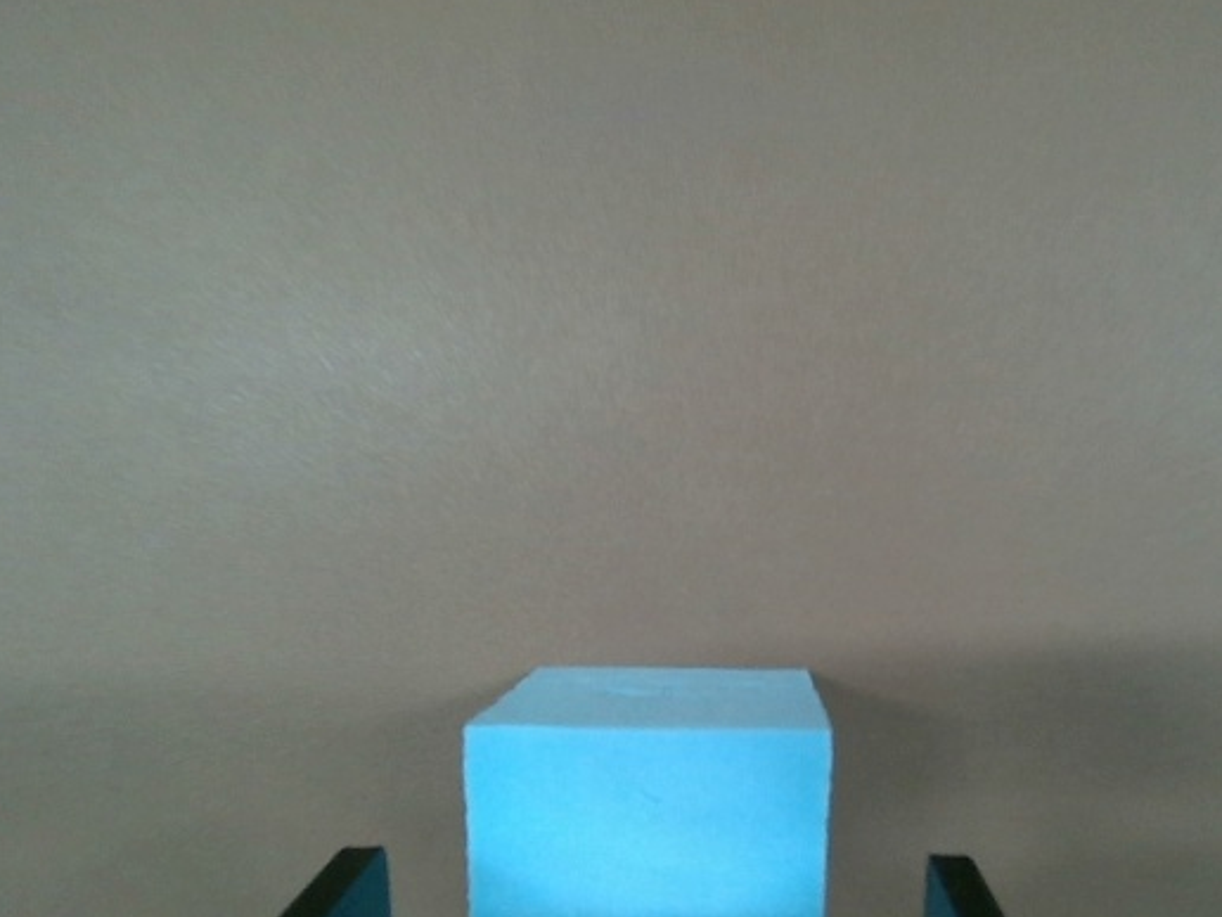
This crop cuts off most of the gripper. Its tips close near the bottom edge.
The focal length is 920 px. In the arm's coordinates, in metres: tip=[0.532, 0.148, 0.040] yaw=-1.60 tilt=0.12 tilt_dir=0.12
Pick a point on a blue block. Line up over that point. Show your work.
Blue block: at (645, 896)
Going straight down, the gripper lands at: (665, 875)
Gap right in the picture ≈ -0.002 m
Gap up in the picture ≈ 0.003 m
Picture right, in the arm's axes = (cos(yaw), sin(yaw)) = (cos(-1.60), sin(-1.60)) = (-0.029, -1.000)
Picture up, in the arm's axes = (-sin(yaw), cos(yaw)) = (1.000, -0.029)
Move = gap right × picture right + gap up × picture up = -0.002 × (-0.029, -1.000) + 0.003 × (1.000, -0.029) = (0.003, 0.002) m
Target = tip + move = (0.532, 0.148) + (0.003, 0.002) = (0.535, 0.150) m
Distance to move = √(0.003² + 0.002²) = 0.004 m
Lined up before the move (within 0.02 m)? 0.004 < 0.02, so yes
